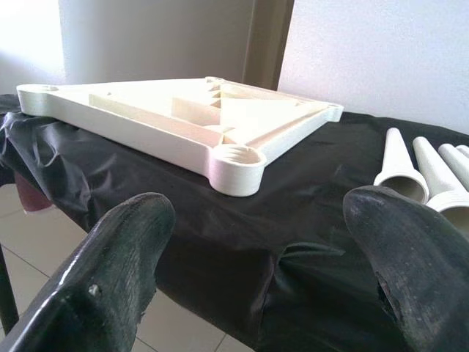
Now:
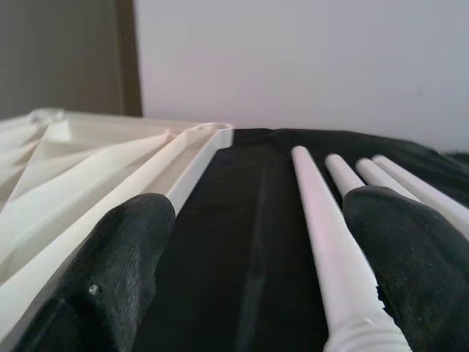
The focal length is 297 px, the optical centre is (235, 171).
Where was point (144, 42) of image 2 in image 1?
[290, 53]
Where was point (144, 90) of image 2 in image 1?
[281, 86]
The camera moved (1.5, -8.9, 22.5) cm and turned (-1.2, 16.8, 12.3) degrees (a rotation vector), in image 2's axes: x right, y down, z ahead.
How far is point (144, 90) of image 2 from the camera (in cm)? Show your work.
Same point in image 1: (281, 86)
Lens distortion: small
Corrected for the turn = (281, 86) rotated by (1.2, -16.8, -12.3) degrees = (174, 80)
Shift in x = 174 - 144 = 30 px
Pixels from centre = 174 - 235 = -61 px
Depth = (focal length * move right - pixels from centre * move ahead) / shift = (297 * 1.5 - (-61) * 22.5) / 30 = (445.5 - (-1372.5)) / 30 = 1818 / 30 = 60.6 cm
